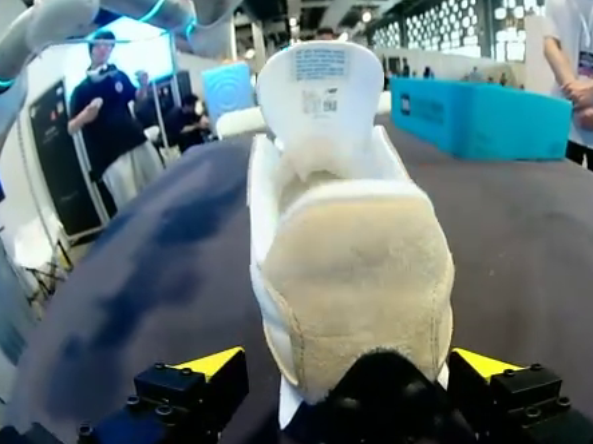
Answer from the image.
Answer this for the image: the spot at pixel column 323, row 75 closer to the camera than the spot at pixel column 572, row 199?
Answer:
yes
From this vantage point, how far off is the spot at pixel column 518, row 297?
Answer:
~15.4cm
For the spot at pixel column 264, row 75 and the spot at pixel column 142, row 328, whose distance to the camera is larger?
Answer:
the spot at pixel column 142, row 328
